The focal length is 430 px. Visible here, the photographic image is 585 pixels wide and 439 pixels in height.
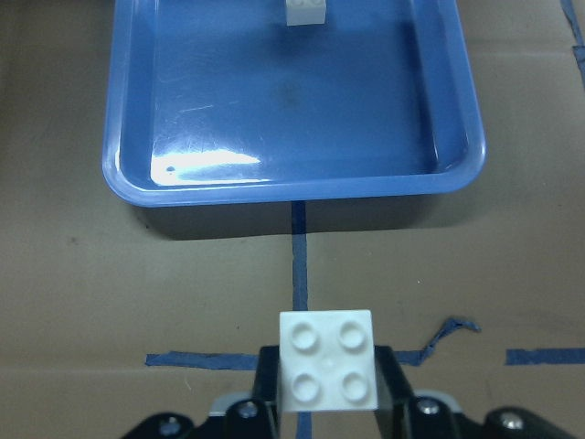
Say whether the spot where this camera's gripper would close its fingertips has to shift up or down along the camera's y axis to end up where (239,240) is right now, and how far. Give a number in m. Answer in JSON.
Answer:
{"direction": "up", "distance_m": 0.043}

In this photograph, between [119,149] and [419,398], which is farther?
[119,149]

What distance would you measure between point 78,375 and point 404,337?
8.49 inches

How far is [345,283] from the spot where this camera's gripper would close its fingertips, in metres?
0.14

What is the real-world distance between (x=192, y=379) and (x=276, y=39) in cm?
27.1

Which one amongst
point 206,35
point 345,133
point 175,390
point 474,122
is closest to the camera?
point 175,390

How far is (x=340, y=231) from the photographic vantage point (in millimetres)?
306

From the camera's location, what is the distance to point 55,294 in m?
0.29

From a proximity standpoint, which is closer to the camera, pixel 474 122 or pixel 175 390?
pixel 175 390

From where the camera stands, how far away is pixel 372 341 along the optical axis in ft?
0.48

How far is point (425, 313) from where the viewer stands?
0.29m

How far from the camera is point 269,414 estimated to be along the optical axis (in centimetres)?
11.2

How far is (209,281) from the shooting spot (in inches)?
11.61

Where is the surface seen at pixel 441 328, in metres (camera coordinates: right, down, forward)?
(0.099, 0.073, 0.285)

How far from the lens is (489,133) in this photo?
0.33 m

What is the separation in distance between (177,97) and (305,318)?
0.25m

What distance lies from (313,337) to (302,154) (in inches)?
7.84

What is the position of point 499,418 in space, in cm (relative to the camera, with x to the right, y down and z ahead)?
(5.1, 5.0, 10.6)

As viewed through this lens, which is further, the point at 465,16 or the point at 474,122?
the point at 465,16

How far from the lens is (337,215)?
1.014ft

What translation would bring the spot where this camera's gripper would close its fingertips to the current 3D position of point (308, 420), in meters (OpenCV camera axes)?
(-0.003, 0.069, 0.108)

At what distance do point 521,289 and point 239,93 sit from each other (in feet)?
0.83

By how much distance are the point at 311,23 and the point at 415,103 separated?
0.367ft

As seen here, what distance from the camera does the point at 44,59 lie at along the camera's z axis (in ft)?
1.16

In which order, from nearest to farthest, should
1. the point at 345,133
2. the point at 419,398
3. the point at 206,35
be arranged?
the point at 419,398, the point at 345,133, the point at 206,35

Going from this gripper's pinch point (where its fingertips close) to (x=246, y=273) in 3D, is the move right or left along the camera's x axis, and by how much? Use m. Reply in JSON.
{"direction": "left", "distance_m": 0.045}

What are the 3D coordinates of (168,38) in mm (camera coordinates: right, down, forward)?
(-106, -152, 356)
